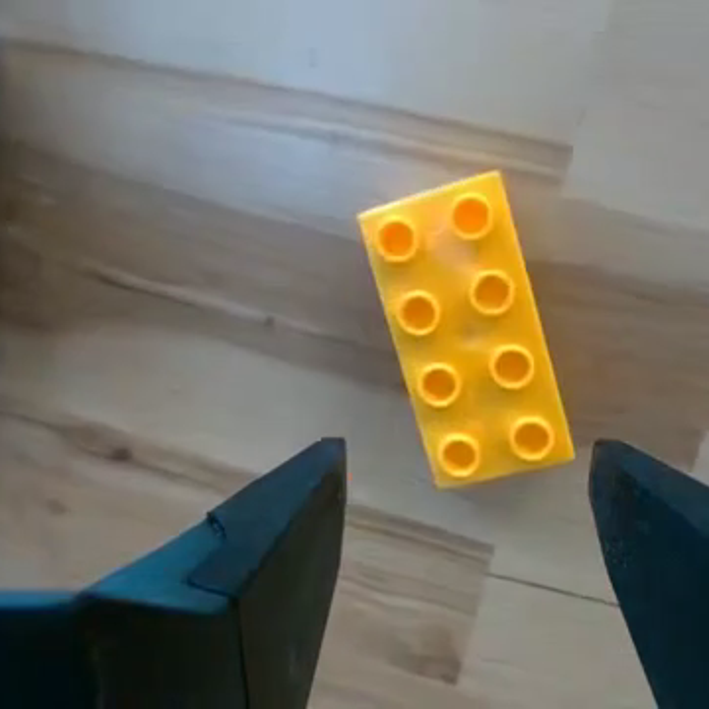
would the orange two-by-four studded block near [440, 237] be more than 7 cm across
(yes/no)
no

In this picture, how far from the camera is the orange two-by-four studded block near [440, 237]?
Around 13.4 cm.

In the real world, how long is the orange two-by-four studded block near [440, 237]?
It measures roughly 6.3 cm.

